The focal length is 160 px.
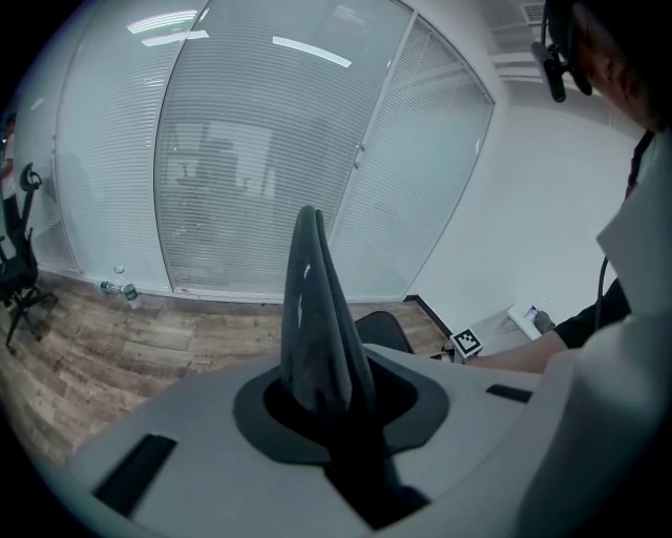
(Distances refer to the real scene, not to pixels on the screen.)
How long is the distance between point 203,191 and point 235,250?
1.370 ft

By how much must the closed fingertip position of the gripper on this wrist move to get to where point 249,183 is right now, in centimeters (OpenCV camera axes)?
(-47.9, -52.8, 64.6)

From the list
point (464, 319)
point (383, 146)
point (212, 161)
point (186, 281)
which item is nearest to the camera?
point (212, 161)

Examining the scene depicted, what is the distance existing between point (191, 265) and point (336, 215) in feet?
3.533

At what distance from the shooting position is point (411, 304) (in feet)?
6.085

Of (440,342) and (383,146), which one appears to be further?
(440,342)

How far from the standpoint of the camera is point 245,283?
3.705ft

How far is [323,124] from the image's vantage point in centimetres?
68.0

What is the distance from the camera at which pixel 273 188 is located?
2.671ft

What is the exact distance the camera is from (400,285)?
68.00 inches

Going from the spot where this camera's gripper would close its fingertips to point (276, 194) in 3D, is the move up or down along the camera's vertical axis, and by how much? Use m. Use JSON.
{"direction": "up", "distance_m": 0.484}

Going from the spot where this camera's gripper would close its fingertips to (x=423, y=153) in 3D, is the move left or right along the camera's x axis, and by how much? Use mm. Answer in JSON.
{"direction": "right", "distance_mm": 630}

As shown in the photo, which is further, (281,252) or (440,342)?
(440,342)

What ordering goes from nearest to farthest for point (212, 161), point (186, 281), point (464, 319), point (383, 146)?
point (212, 161)
point (383, 146)
point (186, 281)
point (464, 319)

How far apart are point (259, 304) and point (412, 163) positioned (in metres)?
1.586

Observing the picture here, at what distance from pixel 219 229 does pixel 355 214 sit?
0.884 metres

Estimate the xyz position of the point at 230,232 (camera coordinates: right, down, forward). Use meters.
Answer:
(-0.651, -0.228, 0.879)

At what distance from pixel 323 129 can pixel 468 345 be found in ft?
3.573

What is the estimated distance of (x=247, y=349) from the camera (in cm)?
89.8

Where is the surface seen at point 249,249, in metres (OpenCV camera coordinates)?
(-0.570, -0.131, 0.985)

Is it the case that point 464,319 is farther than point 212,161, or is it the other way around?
point 464,319

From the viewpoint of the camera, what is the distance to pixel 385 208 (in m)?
1.096

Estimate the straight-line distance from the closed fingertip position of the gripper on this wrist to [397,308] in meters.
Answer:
1.796

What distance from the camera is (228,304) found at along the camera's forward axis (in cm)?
113.2

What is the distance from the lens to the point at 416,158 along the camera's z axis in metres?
0.916

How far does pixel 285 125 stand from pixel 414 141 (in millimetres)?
828

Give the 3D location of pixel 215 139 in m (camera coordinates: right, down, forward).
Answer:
(-0.607, -0.665, 0.560)
